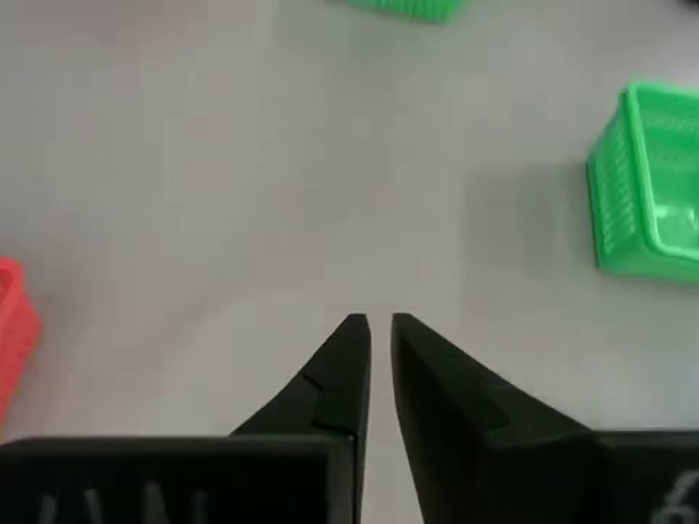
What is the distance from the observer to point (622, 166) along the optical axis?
27.9cm

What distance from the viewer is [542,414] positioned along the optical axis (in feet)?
0.21

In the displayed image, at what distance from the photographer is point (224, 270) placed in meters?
0.27

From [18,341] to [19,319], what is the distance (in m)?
0.01

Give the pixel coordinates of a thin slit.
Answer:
(376, 332)

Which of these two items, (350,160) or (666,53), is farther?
(666,53)

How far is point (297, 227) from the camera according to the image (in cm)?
28.1

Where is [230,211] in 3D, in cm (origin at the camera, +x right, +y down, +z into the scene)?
(-6.9, -2.9, 27.8)

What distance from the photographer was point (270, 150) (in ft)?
0.97

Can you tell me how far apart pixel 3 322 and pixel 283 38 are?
244mm

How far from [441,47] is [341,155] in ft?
0.41

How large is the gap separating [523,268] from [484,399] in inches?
9.59

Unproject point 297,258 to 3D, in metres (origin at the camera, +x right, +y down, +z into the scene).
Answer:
(-0.030, -0.002, 0.274)

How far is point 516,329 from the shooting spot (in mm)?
280

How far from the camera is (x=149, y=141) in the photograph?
286 mm

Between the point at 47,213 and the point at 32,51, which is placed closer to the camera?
the point at 47,213

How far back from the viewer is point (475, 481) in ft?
0.20

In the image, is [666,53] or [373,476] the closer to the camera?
[373,476]
